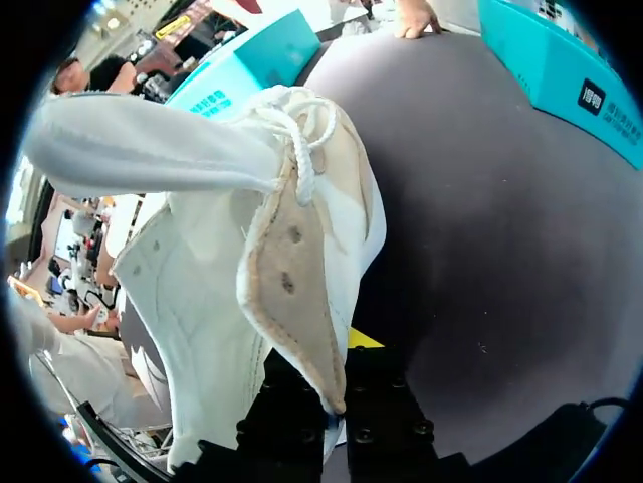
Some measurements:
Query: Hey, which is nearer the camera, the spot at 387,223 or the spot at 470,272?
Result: The closer one is the spot at 470,272.
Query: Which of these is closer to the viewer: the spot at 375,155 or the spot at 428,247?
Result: That's the spot at 428,247.
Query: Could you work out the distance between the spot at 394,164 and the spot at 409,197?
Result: My estimate is 1.6 inches.
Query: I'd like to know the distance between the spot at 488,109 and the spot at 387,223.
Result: I get 8.3 inches.
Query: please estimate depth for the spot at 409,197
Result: It's roughly 7.0 inches from the lens.
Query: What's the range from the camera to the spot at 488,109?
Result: Maybe 6.6 inches.
